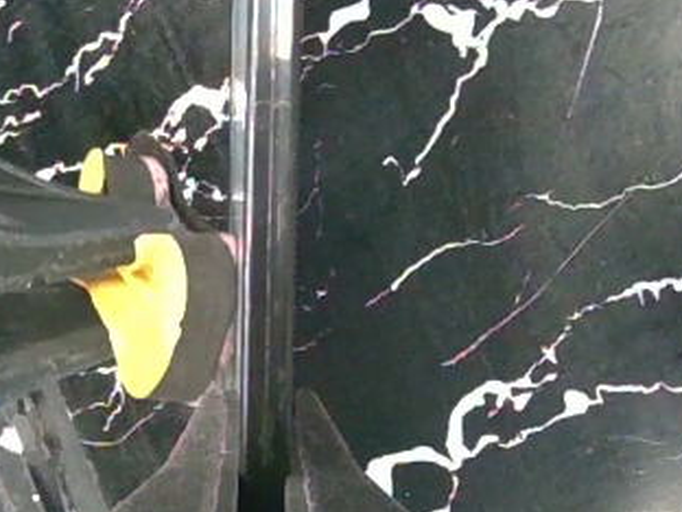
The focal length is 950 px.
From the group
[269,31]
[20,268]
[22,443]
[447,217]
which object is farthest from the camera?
[22,443]

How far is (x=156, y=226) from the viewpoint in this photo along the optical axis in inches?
7.95

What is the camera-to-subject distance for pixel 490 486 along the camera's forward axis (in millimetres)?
282

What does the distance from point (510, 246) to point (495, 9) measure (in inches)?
2.61

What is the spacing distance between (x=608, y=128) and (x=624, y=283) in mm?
42

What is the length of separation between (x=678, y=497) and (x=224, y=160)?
0.169 metres

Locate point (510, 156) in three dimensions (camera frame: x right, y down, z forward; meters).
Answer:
(0.047, -0.028, 0.272)

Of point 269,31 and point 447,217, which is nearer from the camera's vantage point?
point 269,31

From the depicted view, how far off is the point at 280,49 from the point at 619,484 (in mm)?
202

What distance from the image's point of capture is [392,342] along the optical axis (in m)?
0.291

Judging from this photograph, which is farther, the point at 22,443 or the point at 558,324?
the point at 22,443

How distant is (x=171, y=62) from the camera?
0.316m

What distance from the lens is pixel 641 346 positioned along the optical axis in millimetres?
261

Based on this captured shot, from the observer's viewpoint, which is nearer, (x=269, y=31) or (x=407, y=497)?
(x=269, y=31)

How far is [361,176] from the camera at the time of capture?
0.291 meters

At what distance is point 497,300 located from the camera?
0.276 m

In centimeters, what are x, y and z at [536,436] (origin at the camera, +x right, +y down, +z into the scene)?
(5.6, 5.2, 27.5)

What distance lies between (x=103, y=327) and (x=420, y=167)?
4.63 inches

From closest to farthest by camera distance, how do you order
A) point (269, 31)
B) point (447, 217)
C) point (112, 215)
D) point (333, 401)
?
point (269, 31)
point (112, 215)
point (447, 217)
point (333, 401)

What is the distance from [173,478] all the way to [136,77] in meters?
0.242

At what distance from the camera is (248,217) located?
10.5 cm

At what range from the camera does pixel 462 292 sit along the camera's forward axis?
11.04 inches

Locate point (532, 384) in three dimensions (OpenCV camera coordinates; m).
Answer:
(0.054, 0.037, 0.274)
